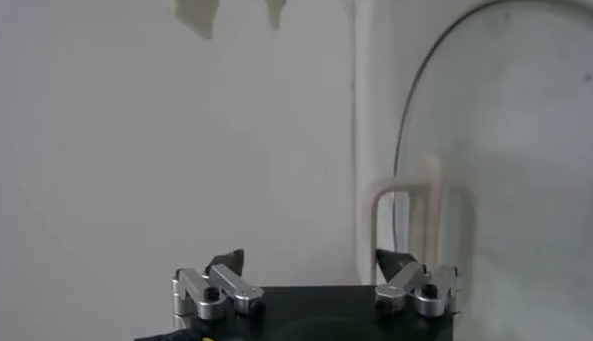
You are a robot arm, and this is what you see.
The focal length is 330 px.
How far off is the surface at (518, 237) from the lid at (530, 142), in inches?
2.0 inches
How far off is the surface at (578, 37) from the surface at (535, 18), in inches?
1.1 inches
How far off is the surface at (101, 243) from the surface at (326, 221), in inches?
16.6 inches
How far off is the surface at (499, 75) from the surface at (248, 226), in inches?
19.4 inches
Between the surface at (326, 221) and the lid at (530, 142), which is at greater depth?
The surface at (326, 221)
What's the z-distance of the surface at (578, 37) from the camera, in inches?
5.4 inches
